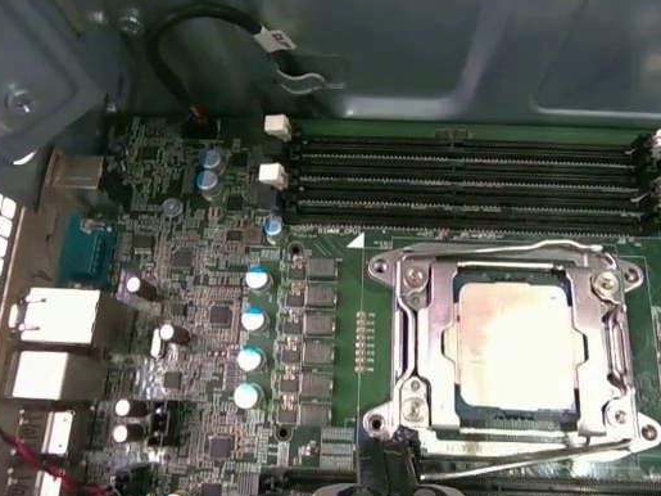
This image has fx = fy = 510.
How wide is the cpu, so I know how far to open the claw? ~1.9in.
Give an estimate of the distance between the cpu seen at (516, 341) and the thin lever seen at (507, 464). ~1.7in.
